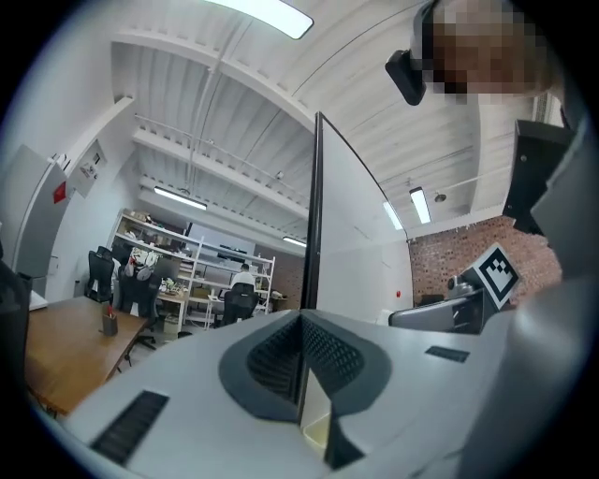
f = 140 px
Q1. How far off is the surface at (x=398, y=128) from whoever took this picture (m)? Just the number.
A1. 1.40

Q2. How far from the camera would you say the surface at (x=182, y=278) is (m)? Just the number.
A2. 2.66

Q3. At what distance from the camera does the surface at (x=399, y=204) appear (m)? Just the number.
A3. 2.90

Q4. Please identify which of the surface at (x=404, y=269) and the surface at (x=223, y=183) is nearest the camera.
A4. surface at (x=404, y=269)

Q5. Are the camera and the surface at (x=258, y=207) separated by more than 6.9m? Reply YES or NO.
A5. NO

